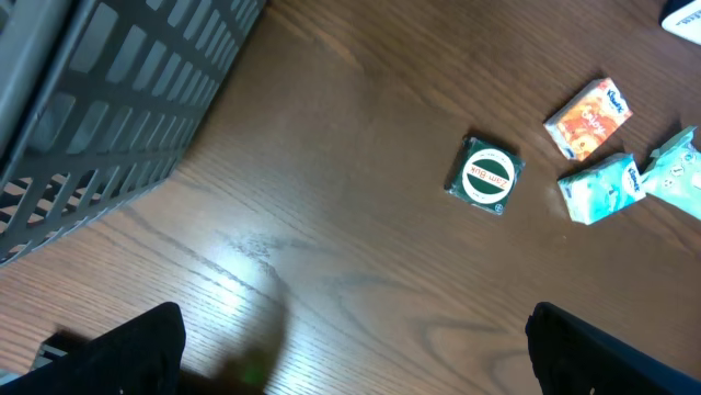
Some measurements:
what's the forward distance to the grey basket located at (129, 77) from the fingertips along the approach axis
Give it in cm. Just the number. 10.9
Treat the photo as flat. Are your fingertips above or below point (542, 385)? above
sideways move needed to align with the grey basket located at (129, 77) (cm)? 10.8 left
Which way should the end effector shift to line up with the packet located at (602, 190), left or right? right
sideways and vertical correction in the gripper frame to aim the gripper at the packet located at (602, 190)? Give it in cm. 26.0 right, 8.2 down
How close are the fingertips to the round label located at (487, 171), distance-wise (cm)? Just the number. 30.7
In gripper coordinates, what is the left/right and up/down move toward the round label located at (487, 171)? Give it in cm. 13.7 right, 6.3 down
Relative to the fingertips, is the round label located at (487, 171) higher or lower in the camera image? higher
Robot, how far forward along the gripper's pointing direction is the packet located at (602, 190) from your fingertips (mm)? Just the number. 264
